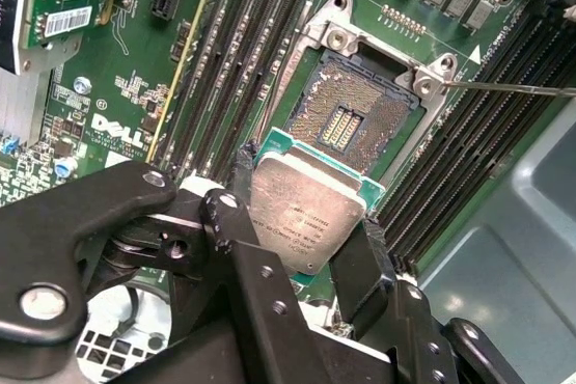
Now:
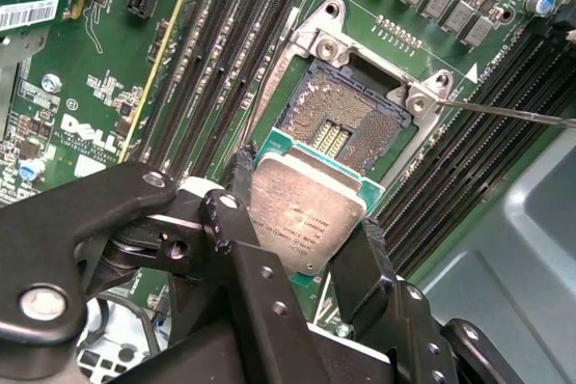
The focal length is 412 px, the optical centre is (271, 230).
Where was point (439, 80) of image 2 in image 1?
[444, 63]
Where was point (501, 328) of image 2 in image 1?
[514, 295]
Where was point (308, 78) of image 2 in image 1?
[320, 68]
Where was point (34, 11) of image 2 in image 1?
[73, 19]
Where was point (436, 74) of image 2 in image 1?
[440, 57]
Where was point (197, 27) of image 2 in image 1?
[215, 26]
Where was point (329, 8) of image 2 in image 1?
[337, 1]
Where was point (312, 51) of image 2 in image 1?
[323, 42]
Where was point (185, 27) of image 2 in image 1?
[205, 26]
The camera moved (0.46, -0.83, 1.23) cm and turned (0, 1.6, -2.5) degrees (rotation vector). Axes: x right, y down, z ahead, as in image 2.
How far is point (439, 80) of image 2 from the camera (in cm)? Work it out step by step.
Same point in image 1: (444, 63)
Lens distortion: small
Without the rotation = (444, 63) rotated by (0, -1.6, 2.5) degrees = (438, 72)
Parallax in y = 72 - 80 = -8 px, too small to triangulate
Estimated depth ≈ 17.6 cm
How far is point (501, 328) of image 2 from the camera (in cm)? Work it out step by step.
Same point in image 1: (514, 295)
Lens distortion: small
Without the rotation = (514, 295) rotated by (0, -1.6, 2.5) degrees = (496, 304)
Parallax in y = 304 - 328 = -24 px
Pixels from centre = 304 - 230 = 74 px
Depth = (focal length × move down - pixels from centre × move ahead) / parallax = (412 × (-0.83) - 74 × 1.23) / (-24) = (-341.96 - 91.02) / (-24) = -432.98 / (-24) = 18.0 cm
